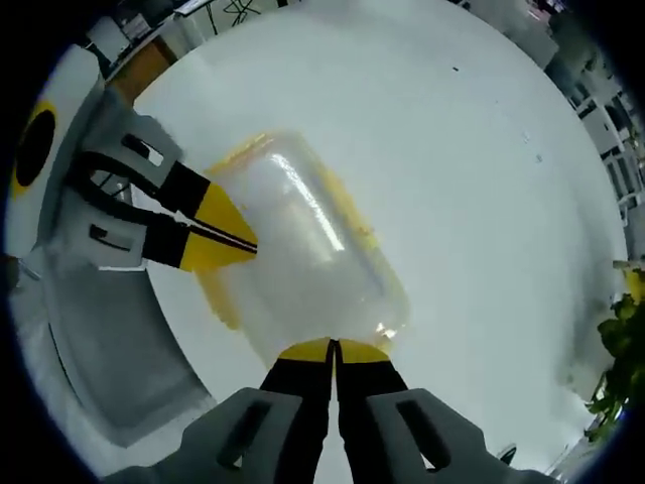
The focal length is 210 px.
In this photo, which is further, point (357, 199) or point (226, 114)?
point (226, 114)

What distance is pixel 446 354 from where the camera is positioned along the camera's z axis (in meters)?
0.187

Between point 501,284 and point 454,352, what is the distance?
97mm

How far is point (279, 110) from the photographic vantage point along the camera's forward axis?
22.9 centimetres

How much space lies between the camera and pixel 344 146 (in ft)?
0.714

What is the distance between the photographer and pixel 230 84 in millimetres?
244

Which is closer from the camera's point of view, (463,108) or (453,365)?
(453,365)

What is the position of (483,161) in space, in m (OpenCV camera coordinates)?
(0.195, -0.108, 0.208)

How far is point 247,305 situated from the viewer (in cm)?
20.5

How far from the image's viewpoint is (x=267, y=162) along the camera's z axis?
0.221 meters

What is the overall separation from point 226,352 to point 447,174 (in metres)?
0.323

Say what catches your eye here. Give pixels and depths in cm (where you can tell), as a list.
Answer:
- container (301, 238): 20.9 cm
- plant (620, 343)

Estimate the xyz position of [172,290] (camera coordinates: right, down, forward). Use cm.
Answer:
(-20.0, 5.7, 21.2)

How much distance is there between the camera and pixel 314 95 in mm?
229

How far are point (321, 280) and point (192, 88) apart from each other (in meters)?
0.415

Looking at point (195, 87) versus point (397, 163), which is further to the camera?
point (195, 87)

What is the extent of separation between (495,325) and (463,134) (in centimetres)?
24.3

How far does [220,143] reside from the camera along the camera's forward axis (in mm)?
229
